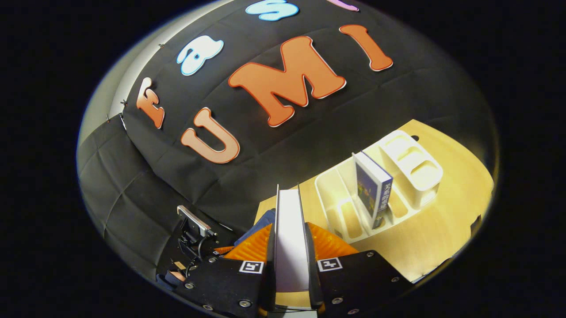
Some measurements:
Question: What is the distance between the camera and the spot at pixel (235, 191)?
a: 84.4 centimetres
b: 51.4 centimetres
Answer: a

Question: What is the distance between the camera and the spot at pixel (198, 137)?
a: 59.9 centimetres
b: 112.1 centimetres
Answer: a

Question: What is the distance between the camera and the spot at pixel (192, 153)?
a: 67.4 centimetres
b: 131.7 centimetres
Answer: a

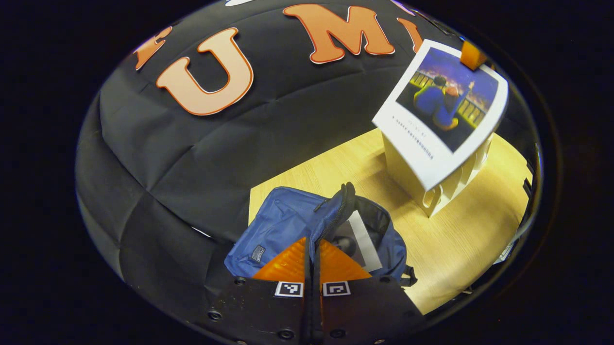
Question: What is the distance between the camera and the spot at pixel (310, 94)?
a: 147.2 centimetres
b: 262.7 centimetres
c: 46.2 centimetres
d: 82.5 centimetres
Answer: c

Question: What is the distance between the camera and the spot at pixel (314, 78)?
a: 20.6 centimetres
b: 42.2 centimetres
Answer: b

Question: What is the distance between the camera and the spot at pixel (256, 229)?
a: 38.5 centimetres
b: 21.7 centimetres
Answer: a

